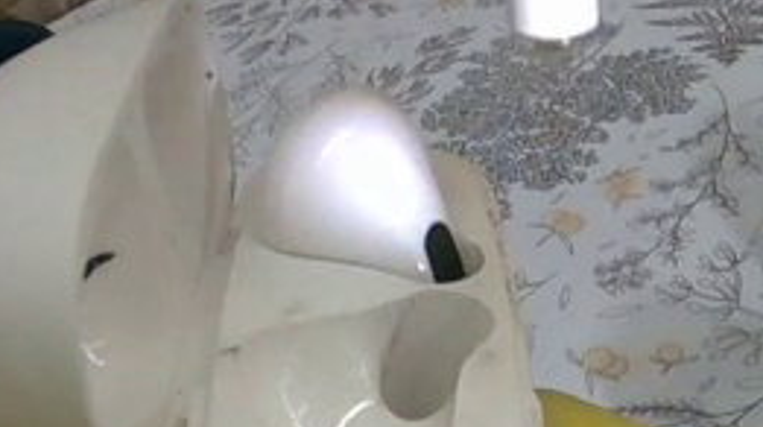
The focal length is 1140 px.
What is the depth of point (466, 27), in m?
0.539
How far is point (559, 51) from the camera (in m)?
0.502
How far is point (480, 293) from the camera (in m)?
0.073
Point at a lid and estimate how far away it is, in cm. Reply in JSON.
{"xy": [57, 226], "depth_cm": 5.7}
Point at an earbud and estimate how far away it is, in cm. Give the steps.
Pixel: (349, 191)
Edges: (266, 159), (444, 196)
Size in the image = √((444 − 266)² + (196 − 159)²) = 182 px
Real size ≈ 1.3 cm
Depth = focal length × real size / size in the image = 1140 × 1.3 / 182 = 8.1 cm
